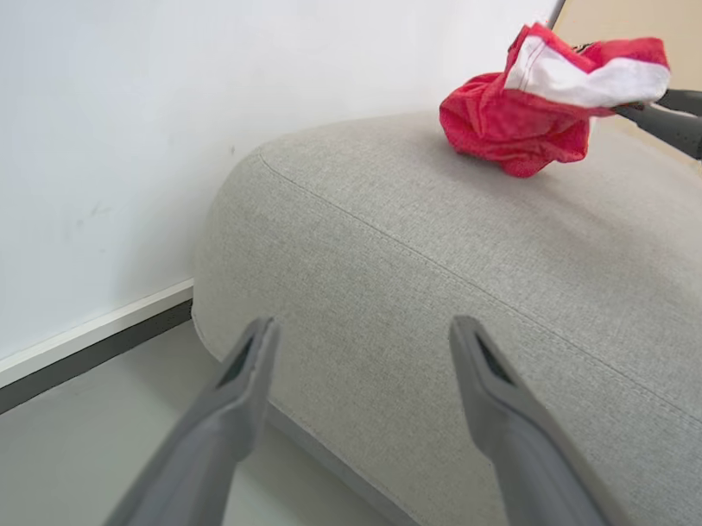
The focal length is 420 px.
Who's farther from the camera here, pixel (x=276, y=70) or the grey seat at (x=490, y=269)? Pixel (x=276, y=70).
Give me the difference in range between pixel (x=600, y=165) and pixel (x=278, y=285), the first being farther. 16cm.
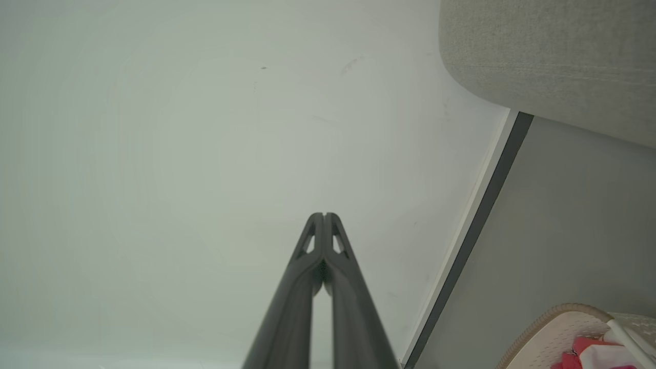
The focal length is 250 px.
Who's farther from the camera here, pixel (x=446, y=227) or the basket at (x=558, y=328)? Pixel (x=446, y=227).
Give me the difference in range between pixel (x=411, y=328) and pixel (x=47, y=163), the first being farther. 36cm.
